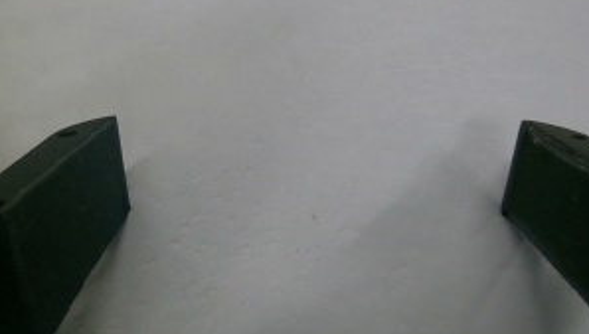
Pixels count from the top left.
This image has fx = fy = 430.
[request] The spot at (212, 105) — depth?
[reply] 4.3 inches
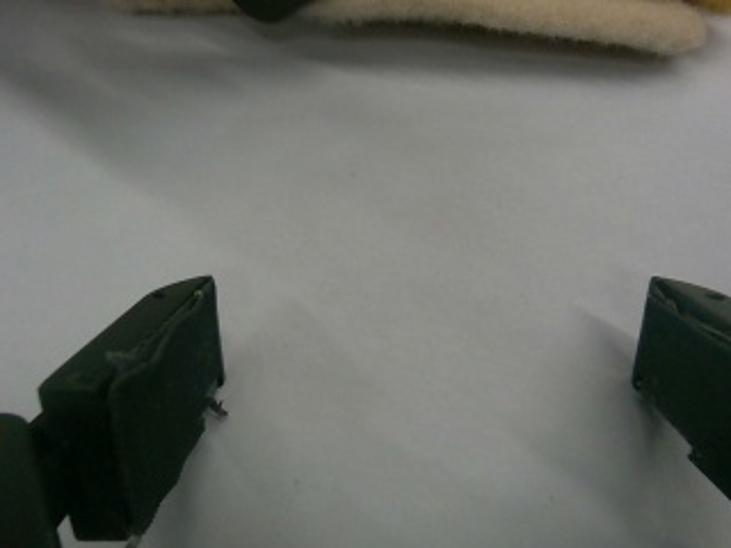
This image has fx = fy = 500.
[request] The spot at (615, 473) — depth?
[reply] 3.7 inches
